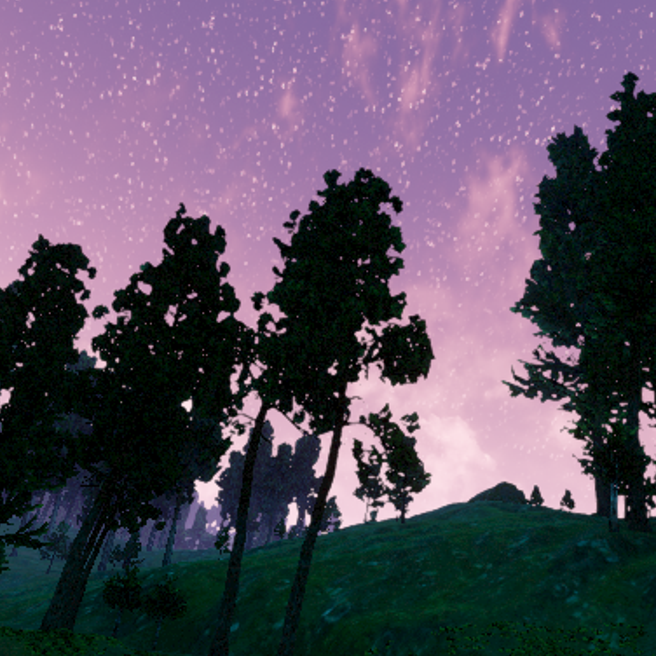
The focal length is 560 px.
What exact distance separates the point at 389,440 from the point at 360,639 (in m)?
13.1

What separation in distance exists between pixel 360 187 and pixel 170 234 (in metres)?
15.5

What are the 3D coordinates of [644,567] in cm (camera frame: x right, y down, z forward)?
(2180, 1660, 3732)

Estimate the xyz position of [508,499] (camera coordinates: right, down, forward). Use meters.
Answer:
(24.34, 23.34, 73.71)

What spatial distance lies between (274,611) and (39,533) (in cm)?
2687

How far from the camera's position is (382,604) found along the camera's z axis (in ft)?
133

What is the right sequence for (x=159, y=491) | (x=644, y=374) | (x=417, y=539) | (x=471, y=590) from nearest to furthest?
(x=471, y=590), (x=159, y=491), (x=417, y=539), (x=644, y=374)

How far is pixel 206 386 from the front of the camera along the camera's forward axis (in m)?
36.8

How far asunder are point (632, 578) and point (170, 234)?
41.7 metres

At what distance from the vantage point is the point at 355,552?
54.5 metres

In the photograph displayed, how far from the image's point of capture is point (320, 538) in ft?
234

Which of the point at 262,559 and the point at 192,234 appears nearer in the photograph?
the point at 192,234

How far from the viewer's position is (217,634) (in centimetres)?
3396

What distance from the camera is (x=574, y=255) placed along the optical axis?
7870 cm

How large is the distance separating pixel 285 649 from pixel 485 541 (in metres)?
24.0

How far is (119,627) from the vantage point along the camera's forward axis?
154 ft

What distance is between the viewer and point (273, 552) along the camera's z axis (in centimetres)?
6679

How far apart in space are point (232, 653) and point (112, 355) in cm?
2269

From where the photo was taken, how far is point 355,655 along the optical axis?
34.4 metres

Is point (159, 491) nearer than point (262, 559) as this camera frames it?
Yes

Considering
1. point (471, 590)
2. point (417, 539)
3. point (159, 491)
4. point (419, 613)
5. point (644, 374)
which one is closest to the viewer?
point (419, 613)

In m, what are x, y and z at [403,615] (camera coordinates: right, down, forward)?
(5.21, 19.70, 37.18)

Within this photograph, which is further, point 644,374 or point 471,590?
point 644,374
